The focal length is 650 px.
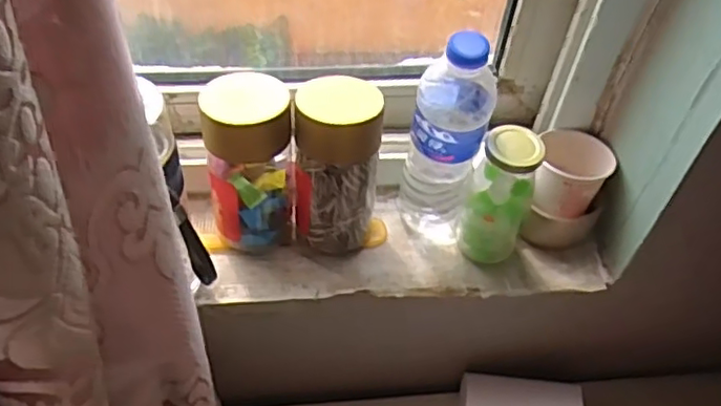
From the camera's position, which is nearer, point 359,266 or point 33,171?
point 33,171

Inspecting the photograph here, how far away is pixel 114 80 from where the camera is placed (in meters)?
0.291

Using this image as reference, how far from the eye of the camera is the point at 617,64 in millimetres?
580

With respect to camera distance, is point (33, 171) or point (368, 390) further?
point (368, 390)

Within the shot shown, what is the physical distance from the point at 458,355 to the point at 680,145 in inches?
12.10

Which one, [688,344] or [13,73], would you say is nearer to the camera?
[13,73]

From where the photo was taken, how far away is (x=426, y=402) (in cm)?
71.8

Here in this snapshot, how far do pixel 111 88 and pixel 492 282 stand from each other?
412mm

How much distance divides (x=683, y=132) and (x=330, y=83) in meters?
0.281

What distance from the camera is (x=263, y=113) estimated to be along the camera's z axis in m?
0.519

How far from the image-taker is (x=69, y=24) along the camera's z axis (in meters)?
0.266

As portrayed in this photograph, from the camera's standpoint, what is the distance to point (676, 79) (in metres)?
0.511

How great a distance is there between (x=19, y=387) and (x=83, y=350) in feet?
0.114

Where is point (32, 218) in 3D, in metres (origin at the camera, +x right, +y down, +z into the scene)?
(-0.130, 0.006, 0.258)

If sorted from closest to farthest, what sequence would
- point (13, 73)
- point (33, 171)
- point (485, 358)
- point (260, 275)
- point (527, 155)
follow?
point (13, 73) → point (33, 171) → point (527, 155) → point (260, 275) → point (485, 358)

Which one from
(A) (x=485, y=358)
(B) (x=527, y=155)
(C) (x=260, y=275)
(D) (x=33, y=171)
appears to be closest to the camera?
(D) (x=33, y=171)

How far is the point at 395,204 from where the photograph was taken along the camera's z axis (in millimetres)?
656

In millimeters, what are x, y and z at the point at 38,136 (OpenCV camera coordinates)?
(-121, -25, 245)

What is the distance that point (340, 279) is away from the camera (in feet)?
1.924

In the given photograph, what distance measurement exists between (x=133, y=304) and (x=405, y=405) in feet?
1.355

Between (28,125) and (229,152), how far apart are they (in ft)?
0.988

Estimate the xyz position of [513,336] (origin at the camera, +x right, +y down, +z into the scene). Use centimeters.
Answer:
(15.8, 13.8, 67.7)

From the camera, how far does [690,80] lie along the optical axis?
19.48 inches
